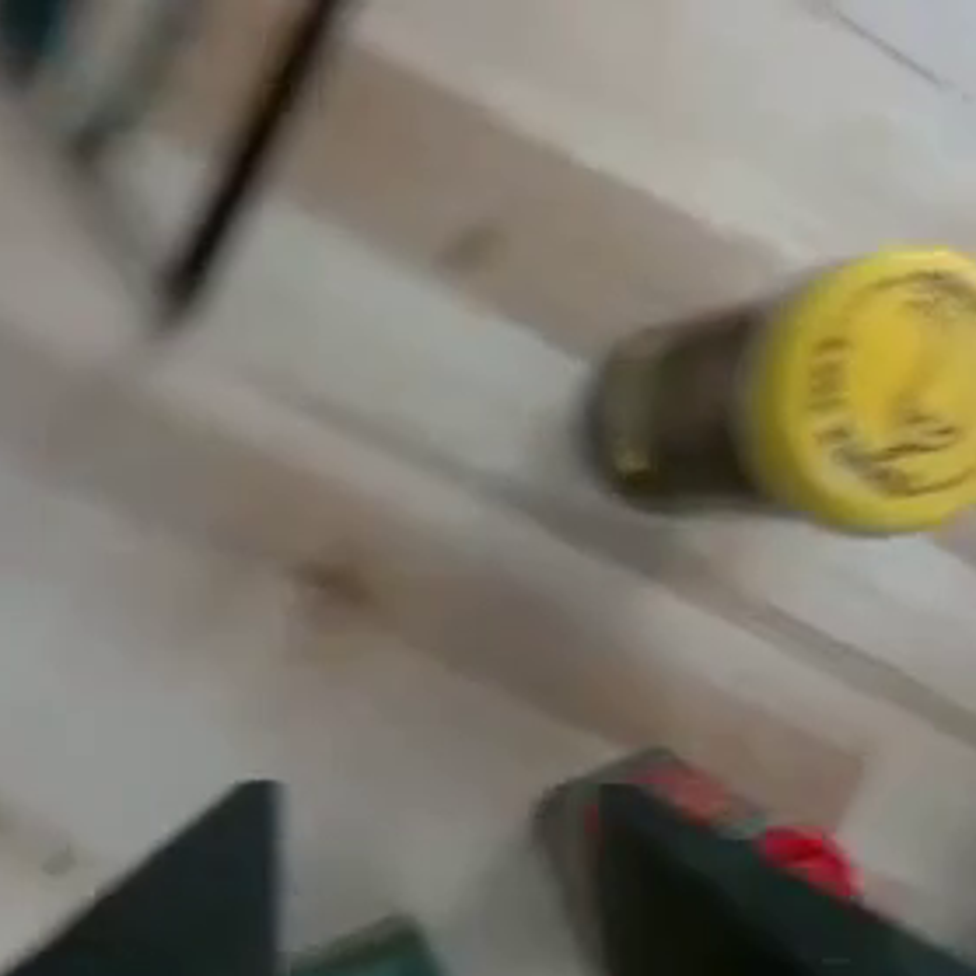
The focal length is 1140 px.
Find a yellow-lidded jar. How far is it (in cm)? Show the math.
Location: (879, 386)
Endpoints: (781, 293), (852, 534)
Size in pixels = √((852 - 781)² + (534 - 293)²) = 251 px
Actual size ≈ 4.4 cm
Distance = focal length · actual size / size in pixels = 1140 · 4.4 / 251 = 20.0 cm
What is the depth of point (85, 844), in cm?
29.9
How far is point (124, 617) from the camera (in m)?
0.292
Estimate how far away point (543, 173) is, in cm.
28.5
